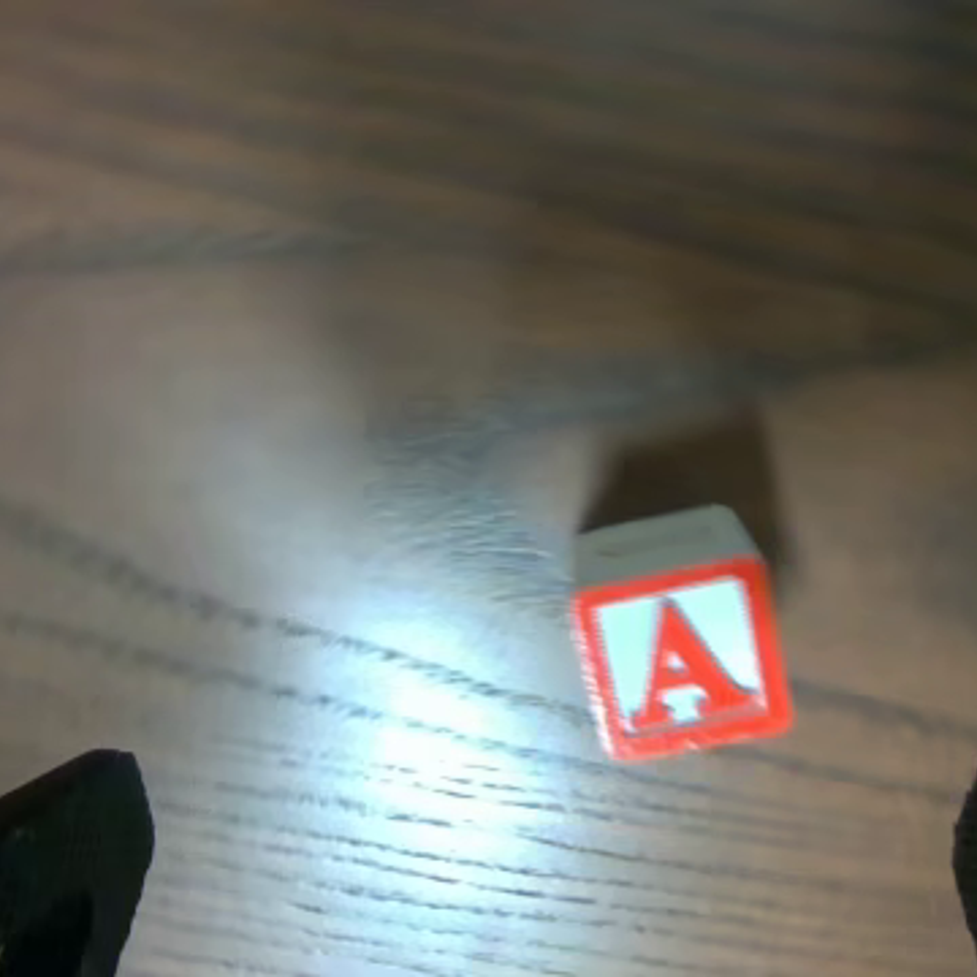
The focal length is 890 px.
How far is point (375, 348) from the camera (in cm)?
15.5
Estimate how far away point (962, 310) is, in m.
0.149
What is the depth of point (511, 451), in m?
0.158
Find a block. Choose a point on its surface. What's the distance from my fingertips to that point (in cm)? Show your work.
Where the fingertips would meet: pixel (536, 801), depth: about 9.5 cm
Block: pixel (674, 587), depth: about 13.1 cm
Forward = object depth - fingertip depth = 13.1 - 9.5 = 3.6 cm
Right of the fingertips: about 2.0 cm
Down from the fingertips: about -1.9 cm
Total distance = sqrt(forward^2 + right^2 + down^2) = sqrt(3.6^2 + 2.0^2 + (-1.9)^2) = 4.5 cm
